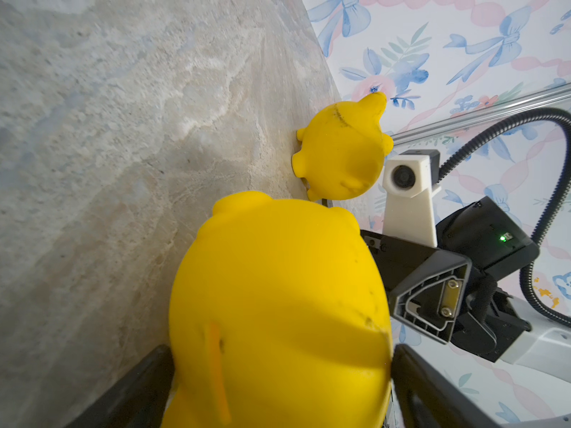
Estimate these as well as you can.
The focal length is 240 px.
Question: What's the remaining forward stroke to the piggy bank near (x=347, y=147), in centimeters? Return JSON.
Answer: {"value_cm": 19.4}

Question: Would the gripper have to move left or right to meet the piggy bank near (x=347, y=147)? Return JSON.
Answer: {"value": "right"}

